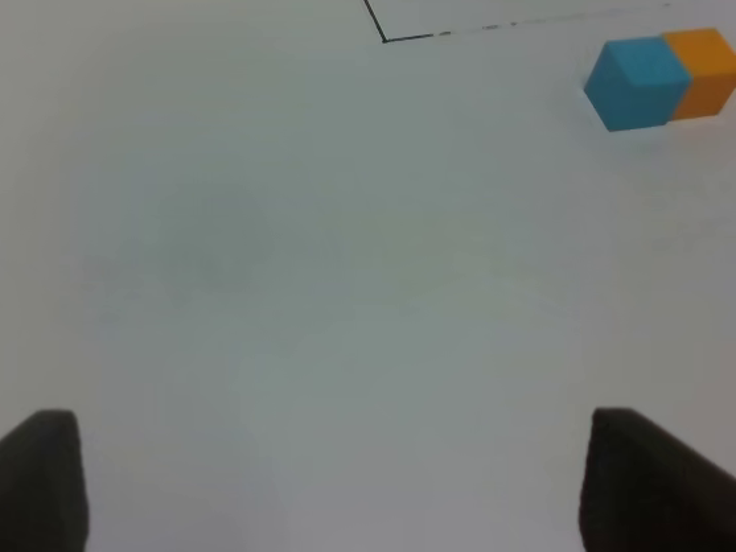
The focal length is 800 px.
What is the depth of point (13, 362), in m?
0.365
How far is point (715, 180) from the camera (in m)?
0.472
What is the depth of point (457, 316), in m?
0.400
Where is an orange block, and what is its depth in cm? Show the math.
Location: (704, 53)
Edges: (698, 31), (707, 115)
Apparent span = √((707 − 698)² + (115 − 31)²) = 84 px
Real span ≈ 5.1 cm
Depth = focal length × real span / apparent span = 800 × 5.1 / 84 = 48.6 cm
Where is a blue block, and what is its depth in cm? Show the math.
Location: (637, 86)
Edges: (585, 89), (691, 77)
Apparent span = √((691 − 585)² + (89 − 77)²) = 107 px
Real span ≈ 6.3 cm
Depth = focal length × real span / apparent span = 800 × 6.3 / 107 = 47.1 cm
